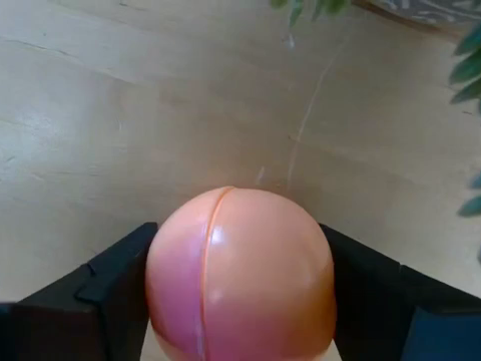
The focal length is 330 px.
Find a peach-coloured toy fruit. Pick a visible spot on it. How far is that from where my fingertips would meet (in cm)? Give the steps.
Where the fingertips would meet: pixel (240, 240), depth ≈ 11.0 cm
Peach-coloured toy fruit: pixel (239, 282), depth ≈ 7.3 cm
Forward = object depth − fingertip depth = 7.3 − 11.0 = -3.7 cm
Right of the fingertips ≈ -0.3 cm
Down from the fingertips ≈ 0.3 cm
Distance = √(forward² + right² + down²) = √((-3.7)² + (-0.3)² + 0.3²) = 3.7 cm
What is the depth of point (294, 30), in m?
0.099
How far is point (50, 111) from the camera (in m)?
0.105
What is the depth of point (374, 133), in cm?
10.4
